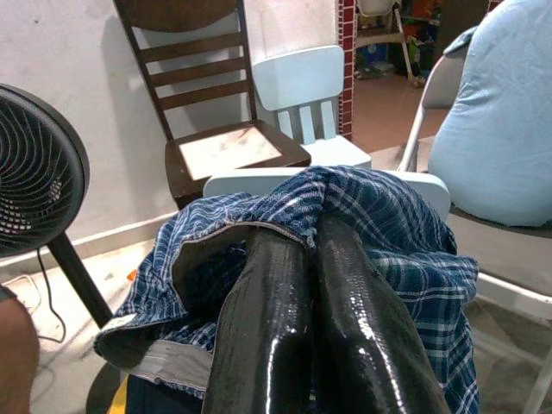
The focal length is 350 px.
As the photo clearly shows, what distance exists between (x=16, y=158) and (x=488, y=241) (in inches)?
32.79

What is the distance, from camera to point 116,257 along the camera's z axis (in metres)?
1.394

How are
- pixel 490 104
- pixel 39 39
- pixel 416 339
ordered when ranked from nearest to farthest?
1. pixel 416 339
2. pixel 490 104
3. pixel 39 39

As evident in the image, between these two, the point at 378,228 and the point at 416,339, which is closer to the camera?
the point at 416,339

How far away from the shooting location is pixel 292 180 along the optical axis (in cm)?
9.7

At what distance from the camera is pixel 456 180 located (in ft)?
2.522

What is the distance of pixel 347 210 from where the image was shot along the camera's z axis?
0.106 meters

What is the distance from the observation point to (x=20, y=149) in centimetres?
50.0

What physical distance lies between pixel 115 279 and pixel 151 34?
0.860 meters

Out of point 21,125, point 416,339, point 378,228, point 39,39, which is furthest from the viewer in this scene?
point 39,39

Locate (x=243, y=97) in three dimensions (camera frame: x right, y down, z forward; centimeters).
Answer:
(-13.5, -40.9, 130.0)

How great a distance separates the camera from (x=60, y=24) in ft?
3.331

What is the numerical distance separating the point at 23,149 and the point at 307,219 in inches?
22.32

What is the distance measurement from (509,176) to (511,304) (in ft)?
0.846

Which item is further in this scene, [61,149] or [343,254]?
[61,149]

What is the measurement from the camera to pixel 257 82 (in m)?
1.262

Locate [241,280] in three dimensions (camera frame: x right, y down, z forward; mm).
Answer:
(-8, 15, 70)

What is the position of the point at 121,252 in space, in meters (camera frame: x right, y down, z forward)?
(-0.641, 0.180, 1.415)

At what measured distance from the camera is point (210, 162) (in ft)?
3.433

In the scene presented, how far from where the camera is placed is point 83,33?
1.044 m

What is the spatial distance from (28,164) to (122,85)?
0.740 metres

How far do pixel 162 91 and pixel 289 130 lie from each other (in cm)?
48.6

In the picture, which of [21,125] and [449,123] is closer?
[21,125]
